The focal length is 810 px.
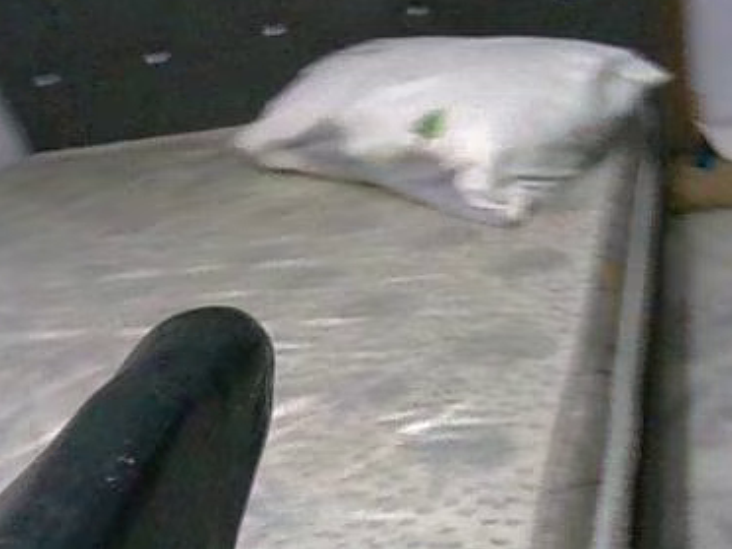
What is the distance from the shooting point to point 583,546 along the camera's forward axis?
594 millimetres

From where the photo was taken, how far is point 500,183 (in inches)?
39.70

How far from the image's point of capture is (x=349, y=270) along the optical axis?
1022 mm

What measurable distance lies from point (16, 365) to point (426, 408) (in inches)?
22.70

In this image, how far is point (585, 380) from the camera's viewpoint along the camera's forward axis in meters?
0.713

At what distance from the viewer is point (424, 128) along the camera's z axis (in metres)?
1.086

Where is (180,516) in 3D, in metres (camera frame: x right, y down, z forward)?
(-0.017, 0.022, 0.076)

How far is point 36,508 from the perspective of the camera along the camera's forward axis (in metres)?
0.066

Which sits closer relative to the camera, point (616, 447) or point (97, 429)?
point (97, 429)

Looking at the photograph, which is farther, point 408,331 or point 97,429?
point 408,331

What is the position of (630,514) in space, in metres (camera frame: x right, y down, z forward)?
(0.237, 0.217, 0.689)

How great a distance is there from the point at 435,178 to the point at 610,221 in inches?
10.23

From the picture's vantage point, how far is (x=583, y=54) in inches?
42.43

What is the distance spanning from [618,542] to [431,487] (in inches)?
6.54

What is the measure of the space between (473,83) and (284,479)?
23.90 inches

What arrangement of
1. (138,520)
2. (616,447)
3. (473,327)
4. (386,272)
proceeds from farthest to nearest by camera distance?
(386,272) > (473,327) > (616,447) > (138,520)

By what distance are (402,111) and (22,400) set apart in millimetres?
595

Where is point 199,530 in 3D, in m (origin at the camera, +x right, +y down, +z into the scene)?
(-0.016, 0.026, 0.081)

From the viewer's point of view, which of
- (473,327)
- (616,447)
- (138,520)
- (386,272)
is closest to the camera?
(138,520)

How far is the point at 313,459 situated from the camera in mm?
722

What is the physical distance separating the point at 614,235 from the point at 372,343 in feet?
1.055

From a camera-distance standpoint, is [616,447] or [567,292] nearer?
[616,447]

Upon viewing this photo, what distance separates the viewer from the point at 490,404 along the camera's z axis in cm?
71.5
